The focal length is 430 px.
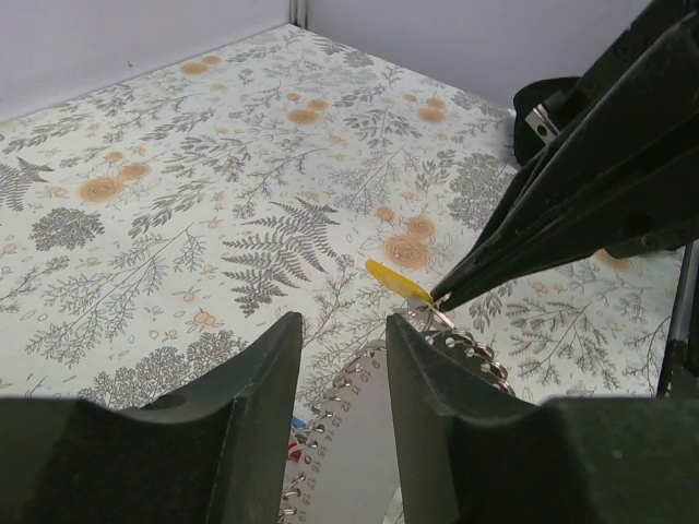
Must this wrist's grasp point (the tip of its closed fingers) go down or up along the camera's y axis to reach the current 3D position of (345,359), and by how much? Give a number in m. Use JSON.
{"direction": "down", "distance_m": 0.052}

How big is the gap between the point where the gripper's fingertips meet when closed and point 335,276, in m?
0.23

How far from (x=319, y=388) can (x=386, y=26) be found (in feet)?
2.21

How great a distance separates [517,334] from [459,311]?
0.05m

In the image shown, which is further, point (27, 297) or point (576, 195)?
point (27, 297)

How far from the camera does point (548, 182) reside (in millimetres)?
144

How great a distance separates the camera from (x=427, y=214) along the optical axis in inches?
17.79

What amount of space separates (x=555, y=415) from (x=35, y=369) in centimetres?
35.7

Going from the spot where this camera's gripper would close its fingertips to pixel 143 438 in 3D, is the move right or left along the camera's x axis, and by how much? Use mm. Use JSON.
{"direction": "left", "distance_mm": 18}

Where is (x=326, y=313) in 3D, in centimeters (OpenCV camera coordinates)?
(-2.2, 3.8, 35.1)

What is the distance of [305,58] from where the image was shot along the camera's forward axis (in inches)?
27.02

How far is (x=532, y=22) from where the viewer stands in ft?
2.00

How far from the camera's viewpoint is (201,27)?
672mm

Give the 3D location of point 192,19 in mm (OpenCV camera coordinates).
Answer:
(-247, -385, 652)

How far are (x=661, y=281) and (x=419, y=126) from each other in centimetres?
33.7

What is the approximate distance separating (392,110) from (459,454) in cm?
59.7

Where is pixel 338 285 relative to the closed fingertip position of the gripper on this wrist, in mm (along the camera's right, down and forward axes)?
(-9, -3, 224)

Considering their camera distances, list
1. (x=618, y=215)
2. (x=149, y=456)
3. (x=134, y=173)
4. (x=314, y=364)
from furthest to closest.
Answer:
(x=134, y=173), (x=314, y=364), (x=618, y=215), (x=149, y=456)

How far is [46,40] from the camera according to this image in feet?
1.66

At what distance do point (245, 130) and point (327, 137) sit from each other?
0.10 m

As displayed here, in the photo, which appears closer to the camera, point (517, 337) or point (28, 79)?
point (517, 337)

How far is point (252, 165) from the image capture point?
0.48 m

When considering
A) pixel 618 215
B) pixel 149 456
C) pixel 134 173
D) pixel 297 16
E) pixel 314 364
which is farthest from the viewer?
pixel 297 16

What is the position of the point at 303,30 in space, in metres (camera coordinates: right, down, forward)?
(-0.090, -0.434, 0.771)

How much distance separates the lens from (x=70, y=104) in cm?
52.5

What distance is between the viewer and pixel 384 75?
2.204ft

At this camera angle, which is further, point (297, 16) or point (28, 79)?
point (297, 16)
